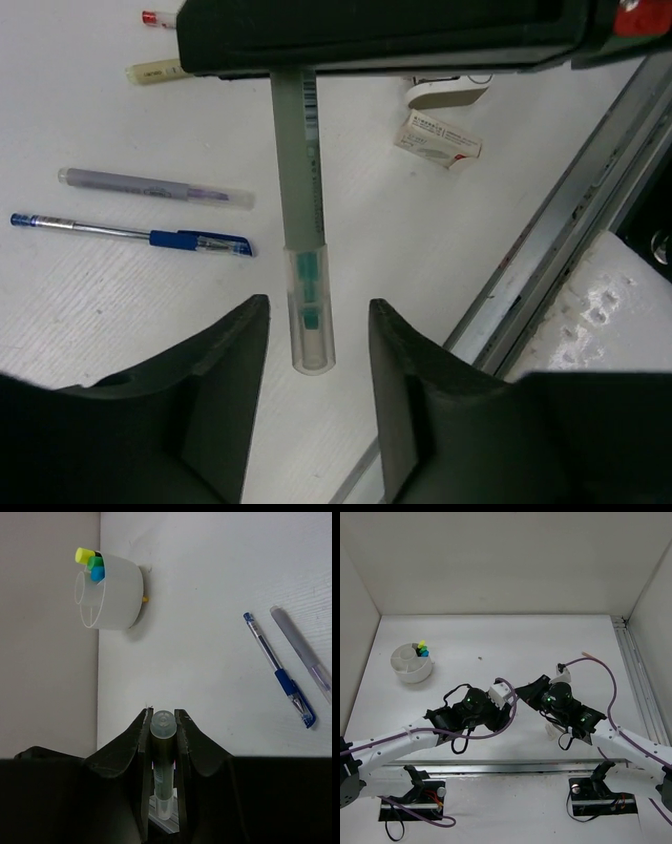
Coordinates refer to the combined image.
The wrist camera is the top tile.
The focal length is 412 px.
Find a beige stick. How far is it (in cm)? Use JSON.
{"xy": [157, 72], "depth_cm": 27.3}
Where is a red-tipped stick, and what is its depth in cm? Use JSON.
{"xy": [160, 18], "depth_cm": 28.3}
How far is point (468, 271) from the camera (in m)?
0.30
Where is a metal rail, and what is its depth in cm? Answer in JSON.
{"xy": [547, 252], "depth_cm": 32.2}
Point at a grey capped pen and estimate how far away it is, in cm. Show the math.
Position in the image: (157, 189)
Opposite edges: (58, 175), (255, 201)
Size in the image = √((255 - 58)² + (201 - 175)²) = 199 px
Physical size ≈ 12.3 cm
Distance from the camera = focal length × physical size / size in the image = 412 × 12.3 / 199 = 25.5 cm
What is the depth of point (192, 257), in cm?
26.9
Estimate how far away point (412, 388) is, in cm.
6.9
